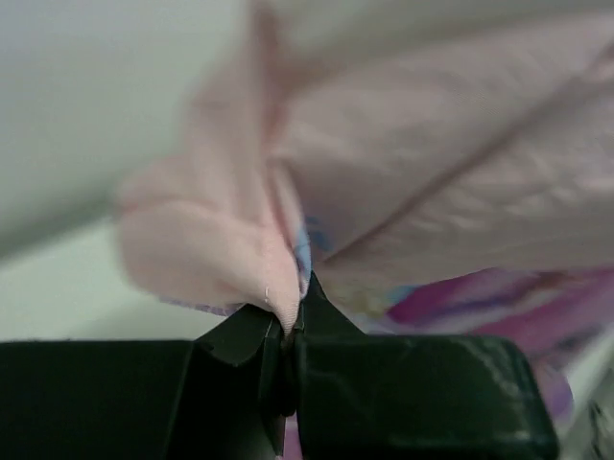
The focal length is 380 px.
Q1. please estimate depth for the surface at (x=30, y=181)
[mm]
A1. 505 millimetres

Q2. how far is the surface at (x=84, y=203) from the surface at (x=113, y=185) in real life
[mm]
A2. 52 millimetres

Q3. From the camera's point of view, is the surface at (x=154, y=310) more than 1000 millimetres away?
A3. nope

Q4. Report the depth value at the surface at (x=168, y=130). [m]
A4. 0.59 metres

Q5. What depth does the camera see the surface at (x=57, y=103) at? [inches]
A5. 18 inches

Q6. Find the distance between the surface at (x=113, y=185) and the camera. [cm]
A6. 60 centimetres

